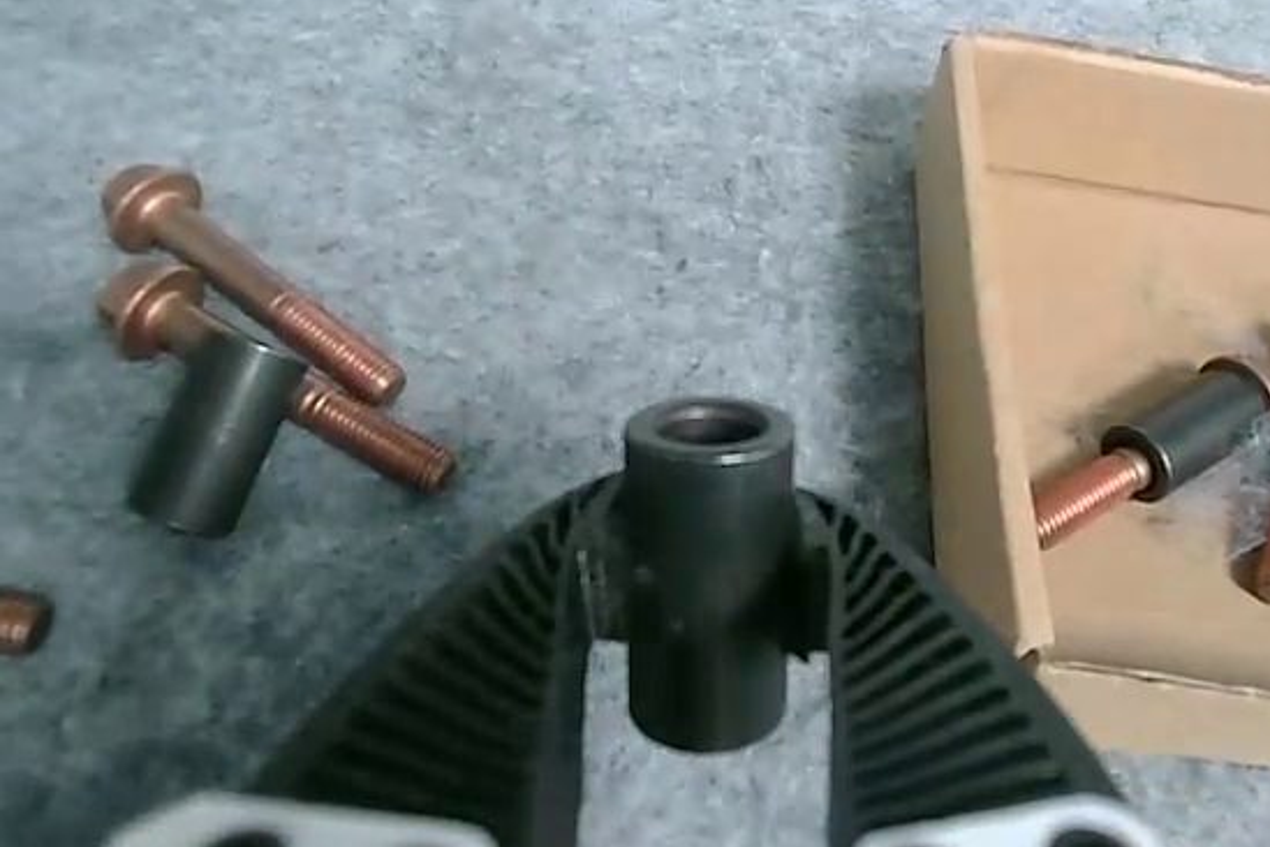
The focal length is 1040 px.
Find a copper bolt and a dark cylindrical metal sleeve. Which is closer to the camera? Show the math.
Copper bolt: pixel (151, 204), depth ≈ 21.2 cm
Dark cylindrical metal sleeve: pixel (706, 505), depth ≈ 11.0 cm
Depths: 11.0 < 21.2
Closer: dark cylindrical metal sleeve
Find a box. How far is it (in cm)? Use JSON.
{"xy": [1134, 216], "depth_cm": 27.7}
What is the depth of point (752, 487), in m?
0.11
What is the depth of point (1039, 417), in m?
0.23
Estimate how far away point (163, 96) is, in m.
0.24
